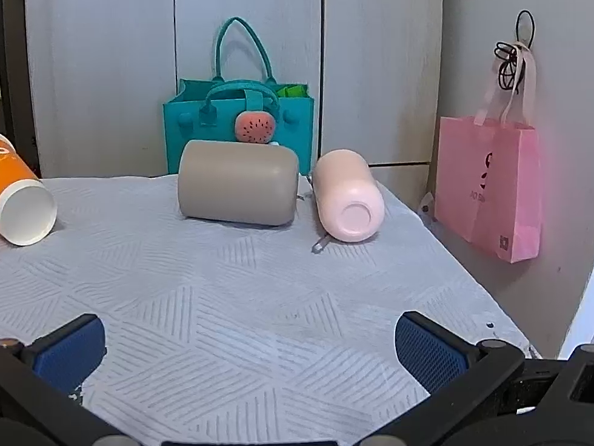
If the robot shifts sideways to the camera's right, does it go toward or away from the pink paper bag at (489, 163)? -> toward
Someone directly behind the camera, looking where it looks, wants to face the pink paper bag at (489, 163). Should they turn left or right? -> right
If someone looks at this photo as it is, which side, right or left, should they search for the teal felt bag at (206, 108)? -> left
